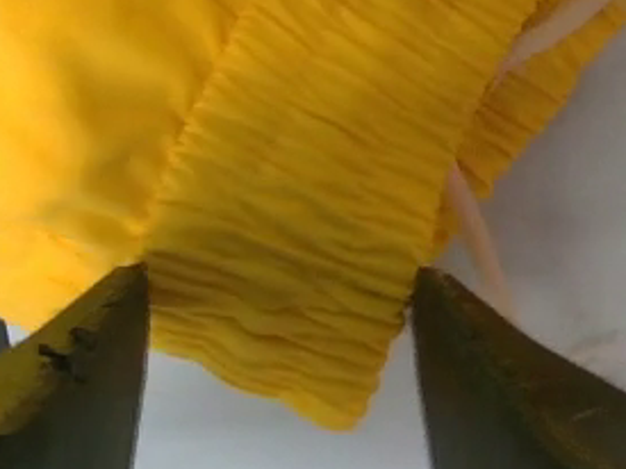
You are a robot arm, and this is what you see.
Need to know how much deeper the waistband near (322, 160) is than the point at (60, 385).
1: 8.5 centimetres
2: 4.9 centimetres
2

Need to know how much deeper the point at (210, 174) is than the point at (615, 442).
1: 12.7 centimetres
2: 6.2 centimetres
2

Need to know how much deeper the point at (253, 144) is than the point at (467, 356).
1: 5.9 centimetres
2: 3.5 centimetres
3: 9.9 centimetres
4: 16.7 centimetres
2

Need to know how much deeper the point at (424, 381) is than the point at (3, 363).
1: 3.4 centimetres
2: 1.8 centimetres
1

